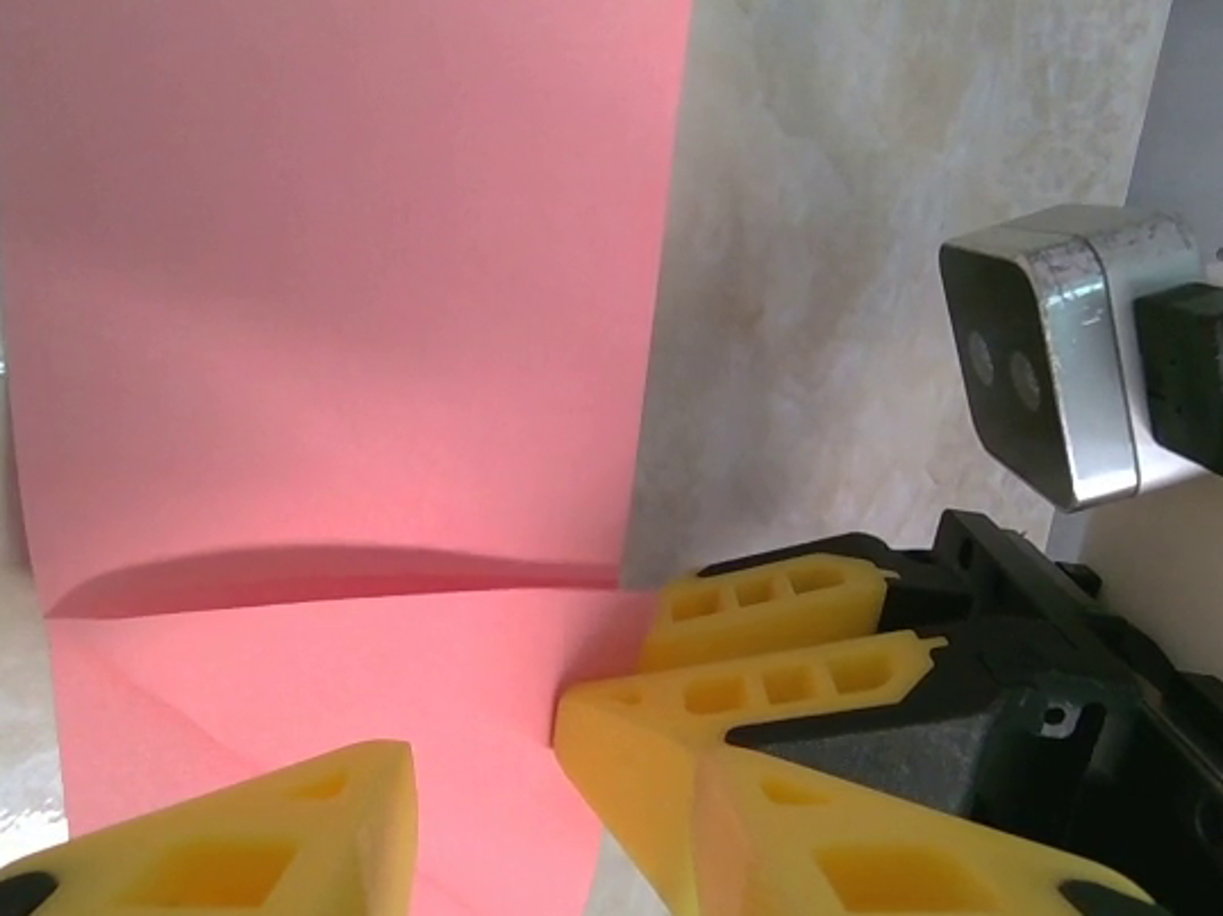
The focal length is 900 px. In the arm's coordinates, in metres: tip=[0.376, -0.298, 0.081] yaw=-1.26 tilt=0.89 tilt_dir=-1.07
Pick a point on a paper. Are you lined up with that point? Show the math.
Paper: pixel (337, 248)
Where the gripper would land if lowered vertically: (228, 606)
Offset right in the image ≈ 0.024 m
Offset up in the image ≈ 0.051 m
Image right, in the arm's axes = (cos(yaw), sin(yaw)) = (cos(-1.26), sin(-1.26)) = (0.306, -0.952)
Image up, in the arm's axes = (-sin(yaw), cos(yaw)) = (0.952, 0.306)
Move = offset right · image right + offset up · image up = 0.024 · (0.306, -0.952) + 0.051 · (0.952, 0.306) = (0.056, -0.007) m
Goal = tip + move = (0.376, -0.298) + (0.056, -0.007) = (0.432, -0.305) m
Distance to move = √(0.056² + (-0.007)²) = 0.056 m
Lined up (within 0.02 m)? 0.056 ≥ 0.02, so no
